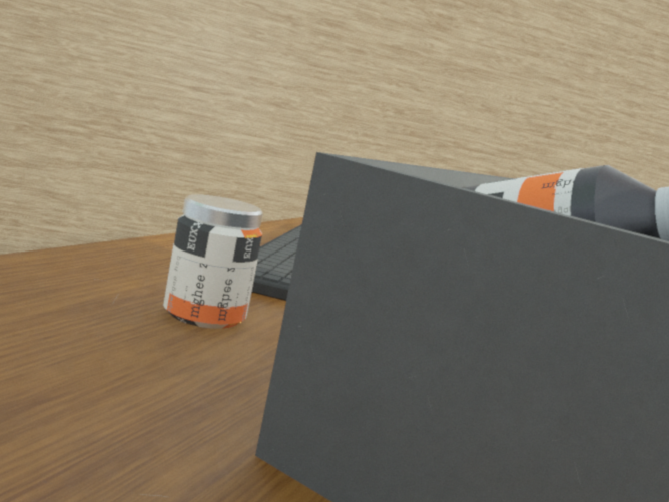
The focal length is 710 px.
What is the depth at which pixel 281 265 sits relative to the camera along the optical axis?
2.585ft

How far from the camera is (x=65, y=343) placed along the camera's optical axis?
495 millimetres

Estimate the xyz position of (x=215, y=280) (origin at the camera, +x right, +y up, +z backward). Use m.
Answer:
(-0.095, -0.023, -0.572)

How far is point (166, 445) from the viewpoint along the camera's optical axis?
0.386 meters

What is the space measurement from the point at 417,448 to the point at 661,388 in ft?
0.377

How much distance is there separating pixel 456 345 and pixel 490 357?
17mm

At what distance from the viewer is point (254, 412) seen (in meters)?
0.448

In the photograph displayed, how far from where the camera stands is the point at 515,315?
0.301 metres

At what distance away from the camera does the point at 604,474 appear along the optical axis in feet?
0.920

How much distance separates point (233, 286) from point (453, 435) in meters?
0.298

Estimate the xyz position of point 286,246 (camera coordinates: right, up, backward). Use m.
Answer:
(-0.059, 0.005, -0.892)

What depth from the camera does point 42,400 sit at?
40.7cm

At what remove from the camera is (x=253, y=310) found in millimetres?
660

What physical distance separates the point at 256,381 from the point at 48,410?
14.4 centimetres

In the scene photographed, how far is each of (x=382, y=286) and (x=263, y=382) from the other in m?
0.188

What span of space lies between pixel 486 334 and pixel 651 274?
7.4 centimetres

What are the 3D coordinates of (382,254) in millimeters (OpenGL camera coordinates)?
(23, -1, -340)

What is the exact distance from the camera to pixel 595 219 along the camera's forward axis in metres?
0.365
